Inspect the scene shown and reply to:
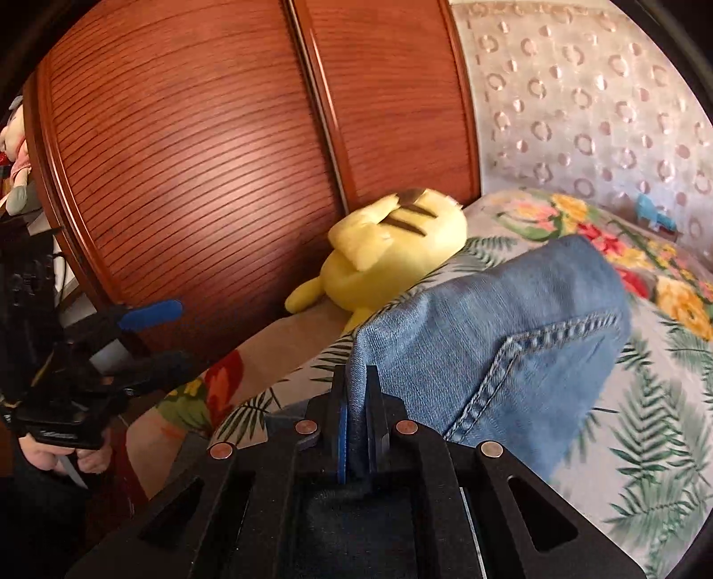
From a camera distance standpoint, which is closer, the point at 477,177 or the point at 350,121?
the point at 350,121

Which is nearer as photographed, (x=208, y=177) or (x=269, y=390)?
(x=269, y=390)

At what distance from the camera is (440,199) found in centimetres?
65.0

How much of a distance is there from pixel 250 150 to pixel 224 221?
0.179m

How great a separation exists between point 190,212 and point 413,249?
0.507 metres

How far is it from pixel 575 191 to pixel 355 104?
1.599m

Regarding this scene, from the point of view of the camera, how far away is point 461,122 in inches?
34.32

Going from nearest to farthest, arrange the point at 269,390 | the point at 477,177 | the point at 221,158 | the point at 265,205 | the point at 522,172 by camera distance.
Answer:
the point at 269,390
the point at 221,158
the point at 265,205
the point at 477,177
the point at 522,172

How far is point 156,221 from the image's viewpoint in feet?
1.558

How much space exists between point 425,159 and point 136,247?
2.976 feet

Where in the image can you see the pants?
(490,321)

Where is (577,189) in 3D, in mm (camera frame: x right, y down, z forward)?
(1455, -760, 1247)

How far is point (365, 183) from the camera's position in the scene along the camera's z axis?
0.745 metres

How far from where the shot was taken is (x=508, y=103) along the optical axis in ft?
4.165

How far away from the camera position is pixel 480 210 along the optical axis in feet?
2.939

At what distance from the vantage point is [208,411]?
0.477m

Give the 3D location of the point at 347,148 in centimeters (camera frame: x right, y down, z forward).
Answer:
(-2.1, -42.7, 66.4)

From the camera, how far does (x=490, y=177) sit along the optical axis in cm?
177.6
